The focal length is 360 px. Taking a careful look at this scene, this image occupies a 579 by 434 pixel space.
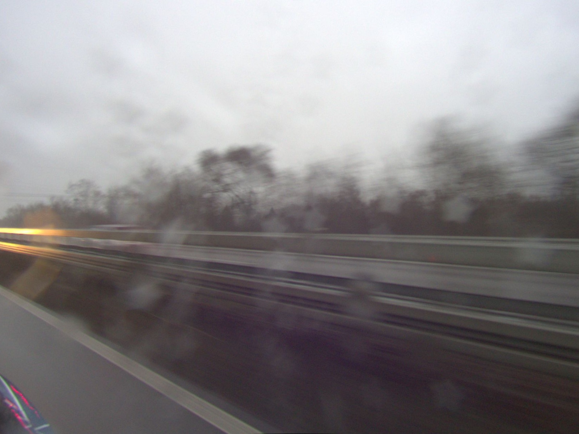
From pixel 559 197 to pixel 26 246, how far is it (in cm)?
2185

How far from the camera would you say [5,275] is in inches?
407

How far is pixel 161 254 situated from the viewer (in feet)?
49.7

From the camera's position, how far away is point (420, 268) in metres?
3.08

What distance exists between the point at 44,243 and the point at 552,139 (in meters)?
20.8

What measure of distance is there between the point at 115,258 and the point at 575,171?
1817 centimetres

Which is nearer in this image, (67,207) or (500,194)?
(500,194)

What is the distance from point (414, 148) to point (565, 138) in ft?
25.2

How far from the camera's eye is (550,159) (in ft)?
54.4

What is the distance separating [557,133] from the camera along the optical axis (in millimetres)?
16649

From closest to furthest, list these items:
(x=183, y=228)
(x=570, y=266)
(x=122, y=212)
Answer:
(x=570, y=266) < (x=183, y=228) < (x=122, y=212)

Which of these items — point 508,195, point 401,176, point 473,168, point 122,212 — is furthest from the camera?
point 122,212

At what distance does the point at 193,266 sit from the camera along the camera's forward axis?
44.2 ft

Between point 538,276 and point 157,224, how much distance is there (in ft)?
131

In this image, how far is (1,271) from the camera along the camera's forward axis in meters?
11.3

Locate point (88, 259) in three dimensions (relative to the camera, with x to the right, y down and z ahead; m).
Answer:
(-4.41, 0.89, 8.05)

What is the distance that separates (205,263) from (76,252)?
4.65 metres

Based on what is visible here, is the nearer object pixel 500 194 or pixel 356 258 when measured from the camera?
pixel 356 258

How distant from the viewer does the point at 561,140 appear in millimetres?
16502

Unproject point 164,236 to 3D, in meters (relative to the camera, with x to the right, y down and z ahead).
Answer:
(-5.16, 0.79, 15.11)

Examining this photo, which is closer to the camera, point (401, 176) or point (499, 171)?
point (499, 171)

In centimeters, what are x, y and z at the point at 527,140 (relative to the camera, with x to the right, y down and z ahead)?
(1142, -360, 1704)

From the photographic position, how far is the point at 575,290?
2.44 m
